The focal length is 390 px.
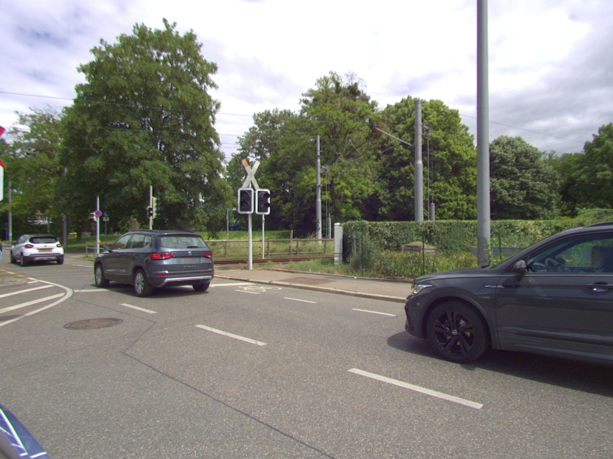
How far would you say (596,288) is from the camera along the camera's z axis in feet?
12.1

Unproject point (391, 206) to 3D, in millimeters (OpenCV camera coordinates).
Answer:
(9127, -2400, 41996)

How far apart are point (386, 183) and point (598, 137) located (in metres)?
42.1

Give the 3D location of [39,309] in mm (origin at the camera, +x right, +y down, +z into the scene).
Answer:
(-5224, 1516, 7845)

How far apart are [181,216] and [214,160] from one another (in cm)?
502

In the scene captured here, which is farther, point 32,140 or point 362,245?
point 32,140

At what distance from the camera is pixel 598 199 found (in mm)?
58799

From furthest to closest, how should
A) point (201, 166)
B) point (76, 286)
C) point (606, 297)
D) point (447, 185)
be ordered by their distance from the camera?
point (447, 185), point (201, 166), point (76, 286), point (606, 297)

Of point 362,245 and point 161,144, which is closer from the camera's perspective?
point 362,245

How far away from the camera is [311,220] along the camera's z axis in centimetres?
4349

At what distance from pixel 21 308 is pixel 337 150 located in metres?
30.6

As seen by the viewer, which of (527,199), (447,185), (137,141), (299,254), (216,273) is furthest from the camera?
(527,199)

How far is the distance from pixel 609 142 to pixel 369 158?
40.8 metres

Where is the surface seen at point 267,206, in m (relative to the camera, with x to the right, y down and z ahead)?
(-1.57, -0.89, 15.81)

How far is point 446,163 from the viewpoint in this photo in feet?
129

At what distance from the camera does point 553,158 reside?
67.7 m

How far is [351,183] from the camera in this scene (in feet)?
109

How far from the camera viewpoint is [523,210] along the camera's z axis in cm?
5591

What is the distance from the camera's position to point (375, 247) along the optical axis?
42.6 ft

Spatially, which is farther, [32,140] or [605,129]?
[605,129]

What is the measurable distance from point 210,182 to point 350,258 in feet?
70.0

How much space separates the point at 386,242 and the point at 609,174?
58561mm

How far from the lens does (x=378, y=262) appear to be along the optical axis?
1256 cm
